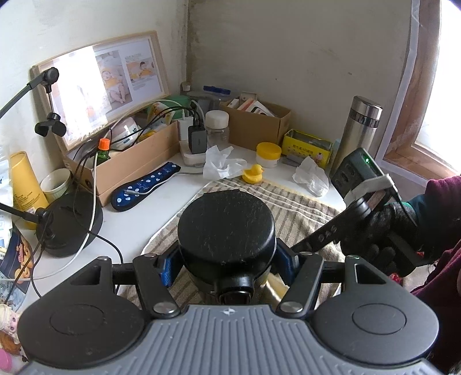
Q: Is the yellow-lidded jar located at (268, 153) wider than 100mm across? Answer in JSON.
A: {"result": false}
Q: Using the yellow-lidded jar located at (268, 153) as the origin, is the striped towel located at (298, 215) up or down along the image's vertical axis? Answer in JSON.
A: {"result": "down"}
